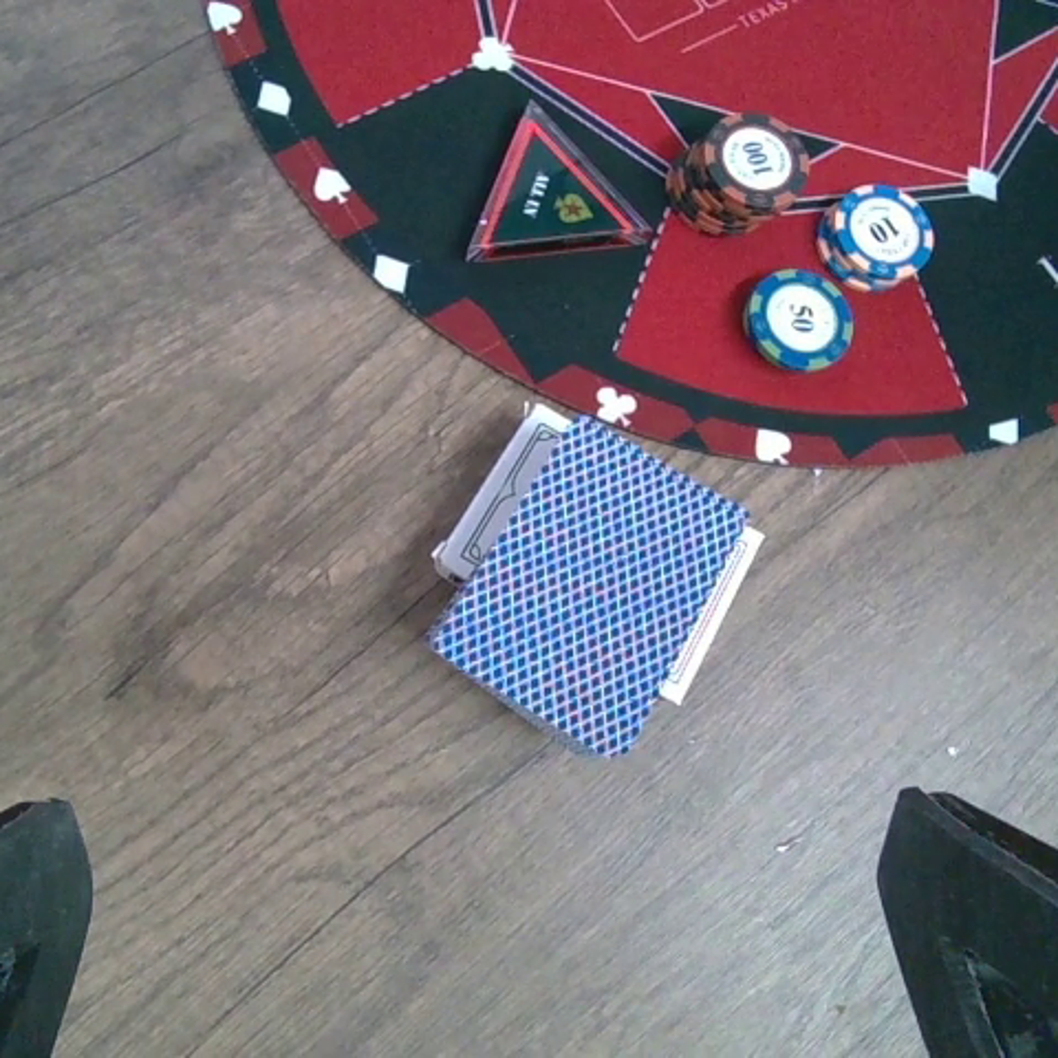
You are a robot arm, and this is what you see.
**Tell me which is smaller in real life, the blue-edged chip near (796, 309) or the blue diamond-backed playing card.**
blue-edged chip

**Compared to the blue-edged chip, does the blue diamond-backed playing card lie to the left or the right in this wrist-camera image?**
left

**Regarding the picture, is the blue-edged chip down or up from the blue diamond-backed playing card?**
up

